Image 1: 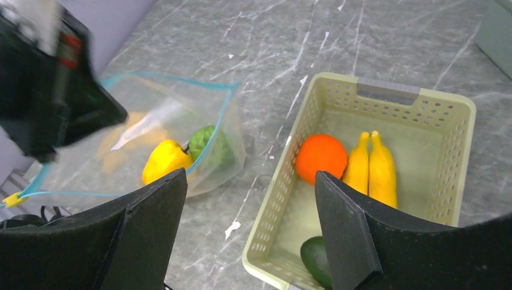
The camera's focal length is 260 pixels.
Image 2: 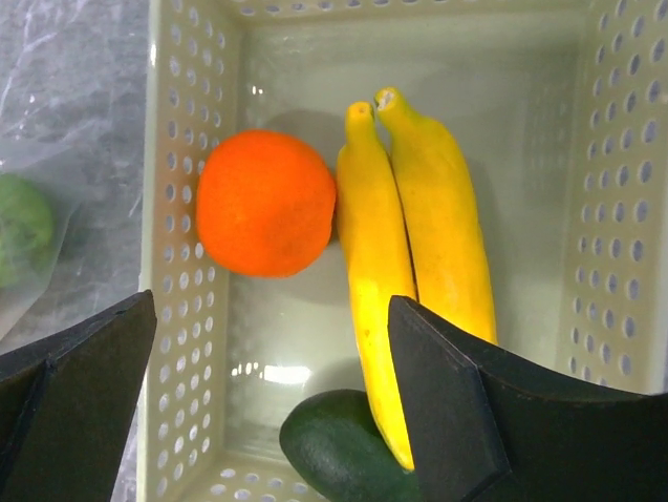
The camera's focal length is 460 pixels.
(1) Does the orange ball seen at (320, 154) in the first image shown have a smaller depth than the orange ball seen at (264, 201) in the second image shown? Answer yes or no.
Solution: No
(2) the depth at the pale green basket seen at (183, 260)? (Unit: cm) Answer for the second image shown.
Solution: Approximately 23.2cm
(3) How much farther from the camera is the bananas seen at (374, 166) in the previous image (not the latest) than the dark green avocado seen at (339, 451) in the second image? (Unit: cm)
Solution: 14.0cm
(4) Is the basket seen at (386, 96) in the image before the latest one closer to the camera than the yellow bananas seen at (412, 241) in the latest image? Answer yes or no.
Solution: No
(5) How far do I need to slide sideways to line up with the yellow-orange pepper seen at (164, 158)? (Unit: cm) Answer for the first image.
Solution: Left by 14.8cm
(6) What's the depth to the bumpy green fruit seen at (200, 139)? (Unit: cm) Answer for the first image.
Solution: Approximately 41.7cm
